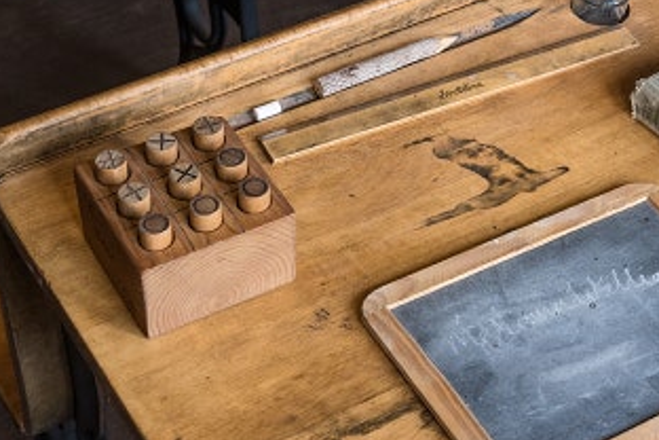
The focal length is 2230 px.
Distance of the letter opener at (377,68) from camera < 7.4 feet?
yes
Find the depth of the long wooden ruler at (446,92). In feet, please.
5.4
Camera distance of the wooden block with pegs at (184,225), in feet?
4.7
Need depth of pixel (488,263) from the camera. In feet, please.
5.0
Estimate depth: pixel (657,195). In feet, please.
5.1
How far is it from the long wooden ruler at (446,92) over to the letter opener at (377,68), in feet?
0.2
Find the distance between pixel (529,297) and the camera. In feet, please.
4.9
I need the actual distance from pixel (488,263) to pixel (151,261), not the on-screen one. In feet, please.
0.8
